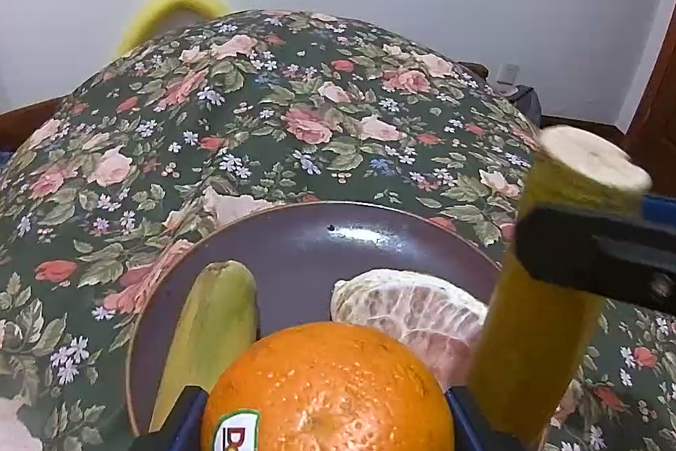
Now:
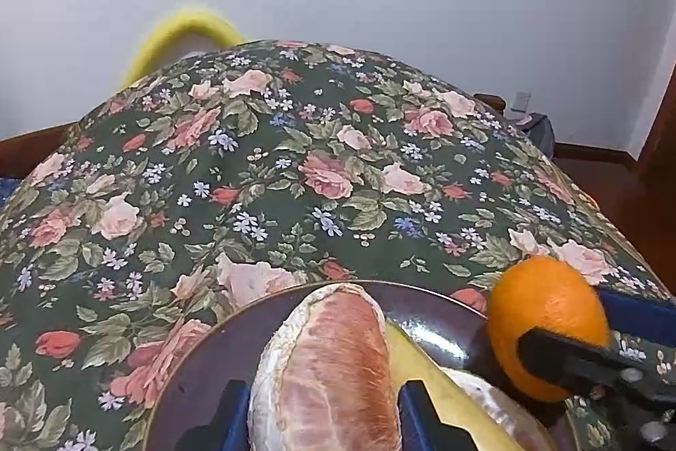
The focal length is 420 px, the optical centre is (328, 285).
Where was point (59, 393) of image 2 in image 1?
[56, 308]
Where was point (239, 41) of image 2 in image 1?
[226, 12]
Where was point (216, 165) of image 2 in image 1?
[204, 117]
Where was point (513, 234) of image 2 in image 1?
[484, 174]
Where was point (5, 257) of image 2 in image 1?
[4, 211]
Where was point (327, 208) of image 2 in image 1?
[307, 152]
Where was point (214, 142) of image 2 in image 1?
[202, 97]
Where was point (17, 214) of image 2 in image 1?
[15, 174]
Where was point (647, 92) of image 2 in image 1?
[635, 67]
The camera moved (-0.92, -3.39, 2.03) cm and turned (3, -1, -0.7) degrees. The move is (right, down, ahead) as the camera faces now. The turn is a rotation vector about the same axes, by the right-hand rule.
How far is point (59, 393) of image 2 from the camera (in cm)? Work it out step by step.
Same point in image 1: (56, 308)
Lens distortion: too large to triangulate
Depth by eye ≈ 17.8 cm
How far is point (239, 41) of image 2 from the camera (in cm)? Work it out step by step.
Same point in image 1: (226, 12)
Lens distortion: too large to triangulate
Depth by eye ≈ 110.9 cm
